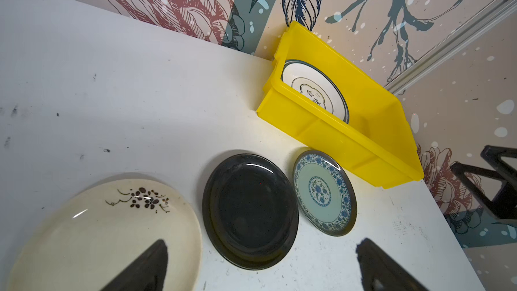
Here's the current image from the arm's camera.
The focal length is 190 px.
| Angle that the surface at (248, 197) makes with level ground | 4° |
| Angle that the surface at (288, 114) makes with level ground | 83° |
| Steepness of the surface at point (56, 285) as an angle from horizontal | 5° |
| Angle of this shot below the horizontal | 50° |
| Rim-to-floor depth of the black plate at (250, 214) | 1.5 cm |
